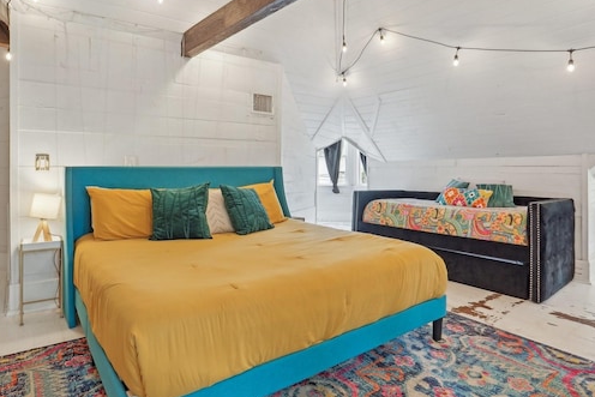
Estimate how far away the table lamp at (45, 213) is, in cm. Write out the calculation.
Opposite edges: (47, 193), (42, 241)
Physical span: about 37.3 cm
Apparent span = sqrt((47 - 42)^2 + (241 - 193)^2) = 48 px
Focal length: about 380 px
Distance from the camera = focal length * physical span / apparent span = 380 * 37.3 / 48 = 295.3 cm
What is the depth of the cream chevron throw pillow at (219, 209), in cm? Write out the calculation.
Opposite edges: (208, 188), (223, 233)
Physical span: about 39.2 cm
Apparent span = sqrt((223 - 208)^2 + (233 - 188)^2) = 47 px
Distance from the camera = focal length * physical span / apparent span = 380 * 39.2 / 47 = 316.9 cm
